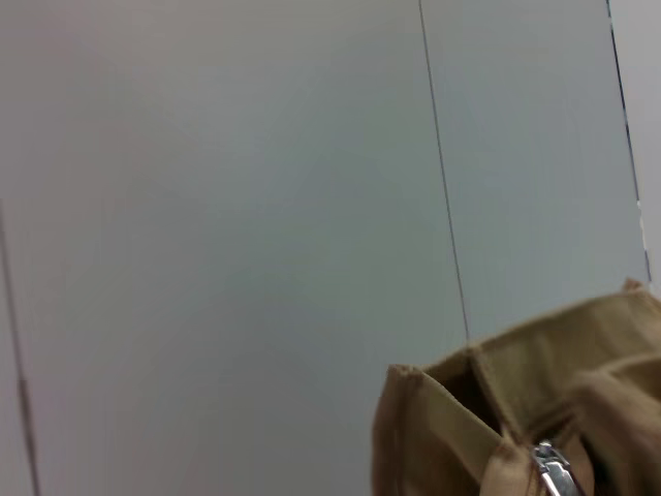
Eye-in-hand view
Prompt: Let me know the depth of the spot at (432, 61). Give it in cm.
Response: 59.6 cm

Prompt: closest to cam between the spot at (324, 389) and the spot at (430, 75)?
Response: the spot at (324, 389)

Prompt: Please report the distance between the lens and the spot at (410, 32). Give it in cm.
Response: 58.2 cm

